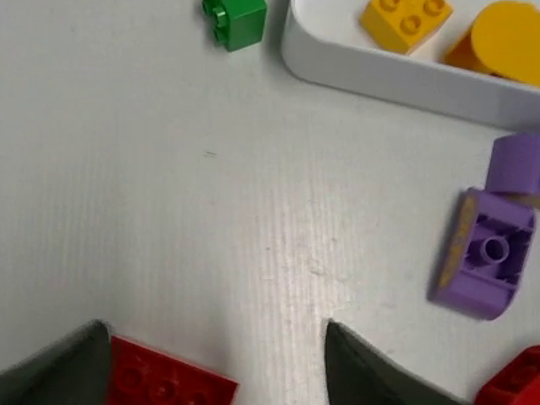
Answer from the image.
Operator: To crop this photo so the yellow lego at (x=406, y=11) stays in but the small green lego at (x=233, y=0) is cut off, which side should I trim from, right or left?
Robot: Left
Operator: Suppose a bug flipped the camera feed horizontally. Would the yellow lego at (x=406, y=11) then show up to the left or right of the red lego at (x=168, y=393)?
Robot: Left
